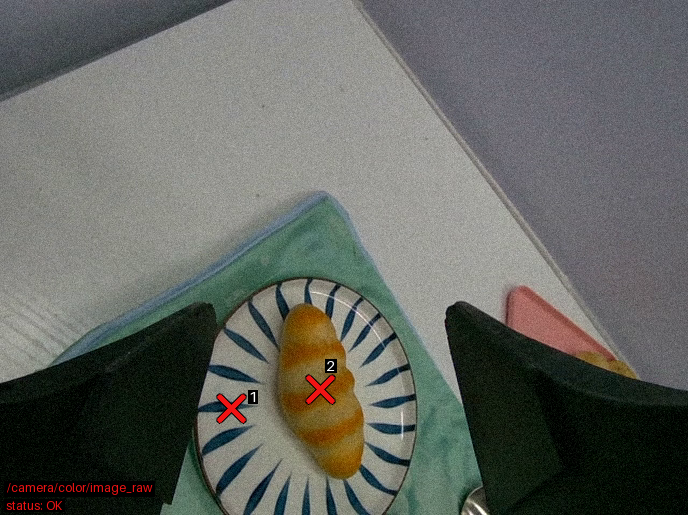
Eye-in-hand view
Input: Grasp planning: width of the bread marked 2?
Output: around 5.7 cm
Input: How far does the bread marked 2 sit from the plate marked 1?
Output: around 6.1 cm
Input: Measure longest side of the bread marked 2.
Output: around 12.9 cm
